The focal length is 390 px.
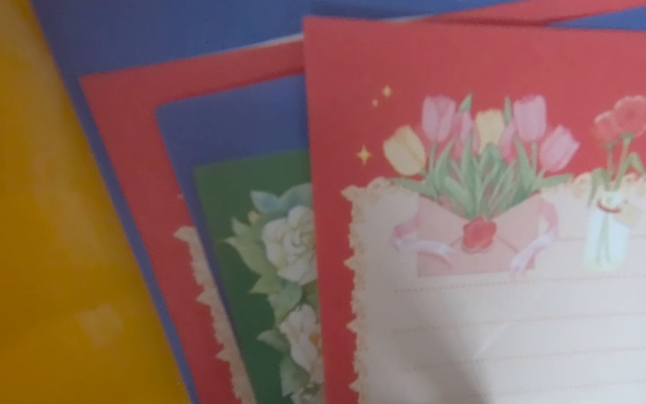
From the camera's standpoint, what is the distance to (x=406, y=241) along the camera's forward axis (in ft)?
0.262

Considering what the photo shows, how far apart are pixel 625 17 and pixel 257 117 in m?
0.069

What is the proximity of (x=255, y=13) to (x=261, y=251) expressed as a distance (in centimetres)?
4.1

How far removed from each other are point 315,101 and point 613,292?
0.244ft

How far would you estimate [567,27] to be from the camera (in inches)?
2.59

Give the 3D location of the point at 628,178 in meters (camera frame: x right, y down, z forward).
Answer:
(0.062, -0.005, 0.070)

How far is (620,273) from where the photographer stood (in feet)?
0.245

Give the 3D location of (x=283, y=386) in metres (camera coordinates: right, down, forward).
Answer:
(-0.008, 0.039, 0.089)

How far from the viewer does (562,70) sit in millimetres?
67

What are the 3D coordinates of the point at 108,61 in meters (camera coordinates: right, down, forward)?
(-0.035, -0.022, 0.077)

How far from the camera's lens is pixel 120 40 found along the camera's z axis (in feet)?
0.250

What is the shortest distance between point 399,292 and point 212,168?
1.73 inches

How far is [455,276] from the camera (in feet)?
0.263

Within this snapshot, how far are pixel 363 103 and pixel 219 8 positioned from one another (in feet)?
0.092

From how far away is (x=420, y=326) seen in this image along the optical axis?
0.084 meters

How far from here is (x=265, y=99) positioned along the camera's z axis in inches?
3.01

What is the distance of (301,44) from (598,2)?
0.173 ft

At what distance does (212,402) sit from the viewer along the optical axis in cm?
9.0
